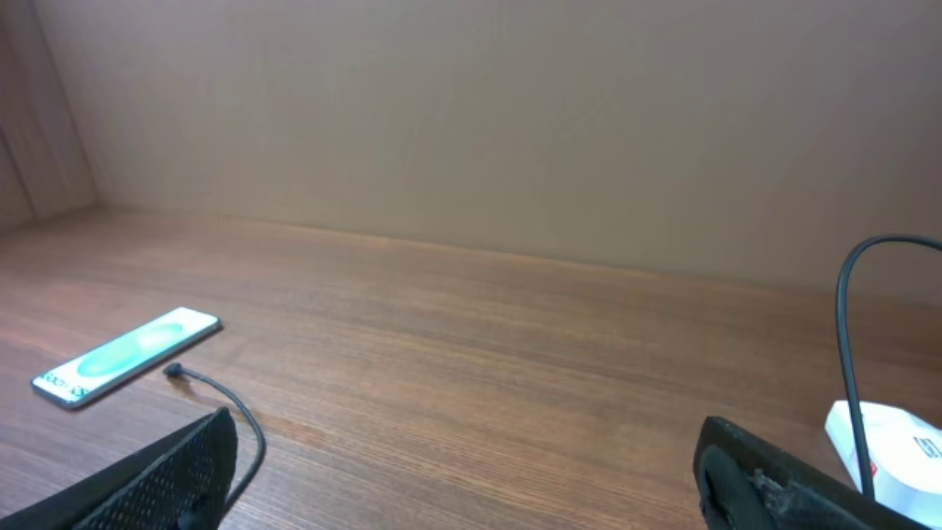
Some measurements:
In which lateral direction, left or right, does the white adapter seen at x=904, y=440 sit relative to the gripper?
Right
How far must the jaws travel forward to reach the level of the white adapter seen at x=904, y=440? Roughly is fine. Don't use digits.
Thirteen centimetres
